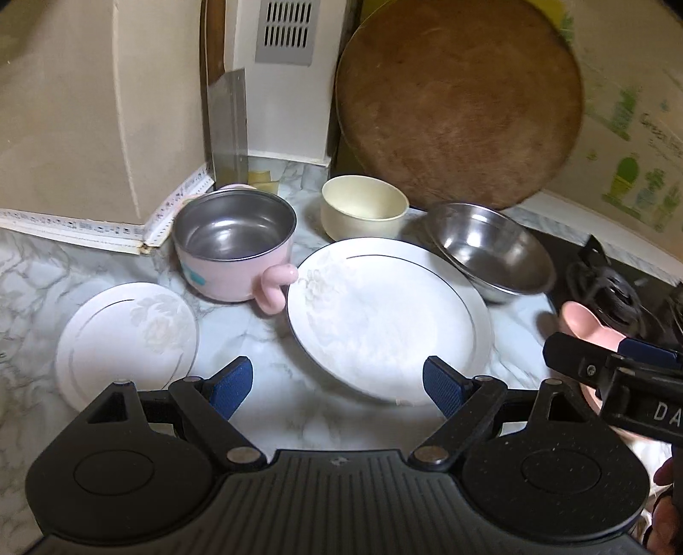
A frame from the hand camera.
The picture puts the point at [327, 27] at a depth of 12.5 inches.
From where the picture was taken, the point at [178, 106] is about 10.7 inches away.
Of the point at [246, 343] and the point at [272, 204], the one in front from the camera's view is the point at [246, 343].
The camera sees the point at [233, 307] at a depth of 12.3 inches.
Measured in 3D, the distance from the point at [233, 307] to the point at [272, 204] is 4.6 inches.
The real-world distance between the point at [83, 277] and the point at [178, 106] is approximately 9.2 inches.
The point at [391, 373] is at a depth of 10.8 inches.
